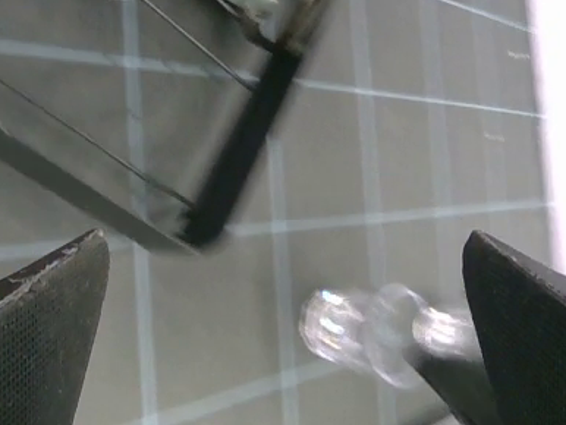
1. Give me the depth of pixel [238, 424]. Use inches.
15.3 in.
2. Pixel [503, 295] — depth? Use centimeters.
12.3 cm.
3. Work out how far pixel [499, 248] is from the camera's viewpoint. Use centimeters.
13.0 cm.
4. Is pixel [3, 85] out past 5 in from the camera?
Yep.
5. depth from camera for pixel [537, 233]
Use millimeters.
674 mm.
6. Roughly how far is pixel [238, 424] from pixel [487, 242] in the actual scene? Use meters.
0.295 m.
